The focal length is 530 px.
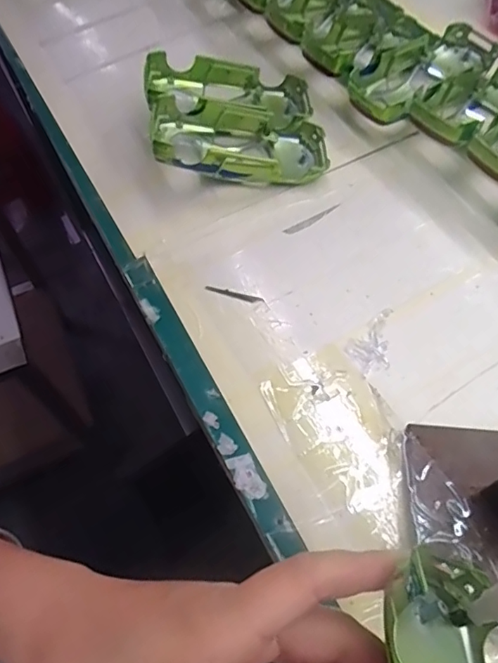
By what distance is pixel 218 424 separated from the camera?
31.8cm

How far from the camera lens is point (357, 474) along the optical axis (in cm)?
30.0

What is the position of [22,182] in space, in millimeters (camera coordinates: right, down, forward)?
(-580, -382, 1357)

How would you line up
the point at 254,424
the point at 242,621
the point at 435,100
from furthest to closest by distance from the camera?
the point at 435,100 > the point at 254,424 > the point at 242,621

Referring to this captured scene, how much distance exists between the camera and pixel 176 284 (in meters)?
0.36

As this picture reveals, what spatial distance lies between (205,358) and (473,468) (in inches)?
6.58

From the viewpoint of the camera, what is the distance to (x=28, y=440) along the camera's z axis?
2.897ft

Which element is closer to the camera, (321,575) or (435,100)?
(321,575)

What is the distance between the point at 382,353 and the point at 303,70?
0.895ft

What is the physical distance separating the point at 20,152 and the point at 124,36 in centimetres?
101.9

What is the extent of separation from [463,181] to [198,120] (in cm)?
20.7

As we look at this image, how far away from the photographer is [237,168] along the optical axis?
388mm

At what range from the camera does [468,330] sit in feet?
1.12

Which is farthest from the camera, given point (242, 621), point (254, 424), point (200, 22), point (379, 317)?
point (200, 22)

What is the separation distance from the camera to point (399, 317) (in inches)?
13.70

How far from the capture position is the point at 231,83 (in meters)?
0.45

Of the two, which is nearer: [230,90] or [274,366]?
[274,366]

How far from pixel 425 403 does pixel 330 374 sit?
0.193 feet

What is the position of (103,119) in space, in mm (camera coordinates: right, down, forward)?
(-123, -180, 449)

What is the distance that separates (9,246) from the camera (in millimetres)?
1426

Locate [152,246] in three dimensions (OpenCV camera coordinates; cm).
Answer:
(-6.9, -6.2, 38.3)

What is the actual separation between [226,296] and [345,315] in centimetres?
8.1

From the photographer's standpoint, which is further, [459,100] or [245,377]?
[459,100]
